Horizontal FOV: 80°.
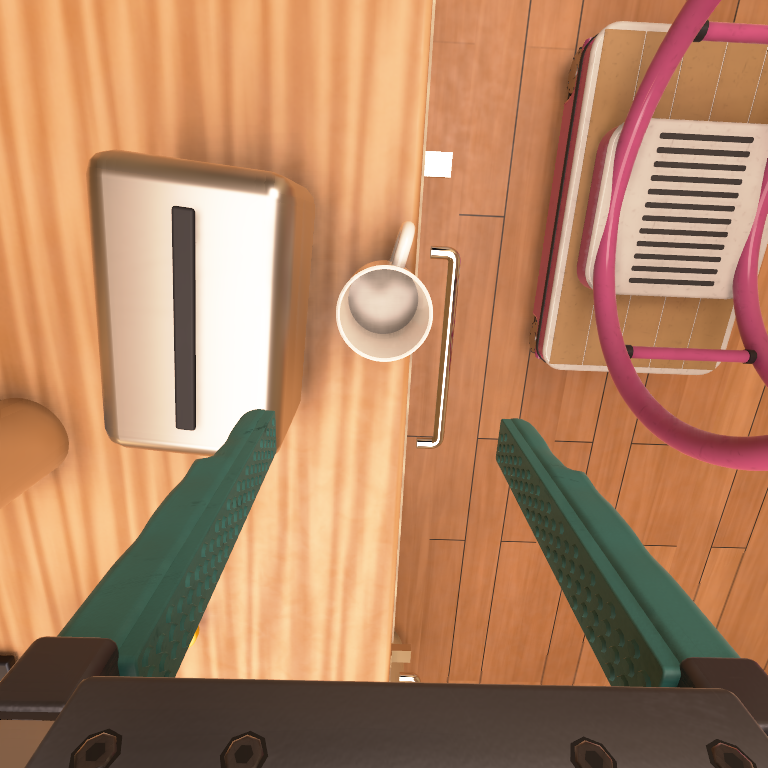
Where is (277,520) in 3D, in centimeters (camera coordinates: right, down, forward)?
(-12.4, 15.9, 53.1)

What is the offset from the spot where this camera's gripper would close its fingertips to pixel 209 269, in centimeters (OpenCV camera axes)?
(-12.1, -9.7, 14.5)

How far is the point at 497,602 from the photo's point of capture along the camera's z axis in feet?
5.73

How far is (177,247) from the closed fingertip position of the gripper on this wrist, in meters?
0.22

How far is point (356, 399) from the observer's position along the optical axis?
1.586 ft

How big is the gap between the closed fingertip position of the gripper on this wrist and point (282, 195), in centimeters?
20.8

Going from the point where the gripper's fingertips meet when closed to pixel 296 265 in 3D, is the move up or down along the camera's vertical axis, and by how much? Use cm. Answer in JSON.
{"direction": "up", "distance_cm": 10.7}

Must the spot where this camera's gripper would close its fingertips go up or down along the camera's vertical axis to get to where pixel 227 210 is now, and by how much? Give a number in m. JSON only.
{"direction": "up", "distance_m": 0.133}

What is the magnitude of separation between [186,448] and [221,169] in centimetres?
20.6

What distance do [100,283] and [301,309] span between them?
0.484 ft

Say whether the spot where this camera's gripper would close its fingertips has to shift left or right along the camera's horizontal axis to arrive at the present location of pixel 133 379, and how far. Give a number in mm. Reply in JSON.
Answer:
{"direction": "left", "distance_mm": 187}

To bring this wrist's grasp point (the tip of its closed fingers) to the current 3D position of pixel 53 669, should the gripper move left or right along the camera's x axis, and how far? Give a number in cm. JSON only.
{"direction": "left", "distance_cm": 4.7}

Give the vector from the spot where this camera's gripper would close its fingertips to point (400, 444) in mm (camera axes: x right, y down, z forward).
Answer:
(17, 48, 335)

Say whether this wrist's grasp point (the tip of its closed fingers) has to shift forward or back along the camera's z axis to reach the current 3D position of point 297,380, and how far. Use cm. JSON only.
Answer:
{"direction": "forward", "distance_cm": 25.5}

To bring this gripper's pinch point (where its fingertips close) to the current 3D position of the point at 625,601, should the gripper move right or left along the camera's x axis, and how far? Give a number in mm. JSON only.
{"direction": "right", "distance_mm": 43}

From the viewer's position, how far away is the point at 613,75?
101.9 centimetres

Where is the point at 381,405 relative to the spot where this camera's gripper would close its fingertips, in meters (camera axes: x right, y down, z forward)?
(-0.004, 0.004, 0.319)

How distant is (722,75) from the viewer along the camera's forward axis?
1.02m

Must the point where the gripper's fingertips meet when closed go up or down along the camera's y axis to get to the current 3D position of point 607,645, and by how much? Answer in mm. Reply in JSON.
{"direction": "down", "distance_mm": 32}

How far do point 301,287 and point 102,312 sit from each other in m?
0.14
